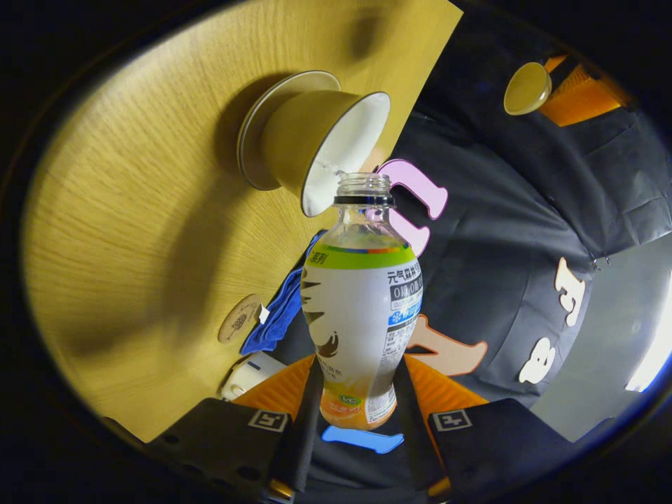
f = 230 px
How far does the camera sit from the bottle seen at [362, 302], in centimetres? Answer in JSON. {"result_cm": 8.4}
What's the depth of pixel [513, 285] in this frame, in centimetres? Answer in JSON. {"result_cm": 58.9}
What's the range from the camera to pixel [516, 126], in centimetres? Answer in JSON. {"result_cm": 48.2}
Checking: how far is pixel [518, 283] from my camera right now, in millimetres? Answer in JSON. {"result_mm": 583}
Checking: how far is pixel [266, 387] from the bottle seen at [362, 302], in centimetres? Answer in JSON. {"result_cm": 7.4}
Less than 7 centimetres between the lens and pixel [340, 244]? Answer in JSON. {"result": false}
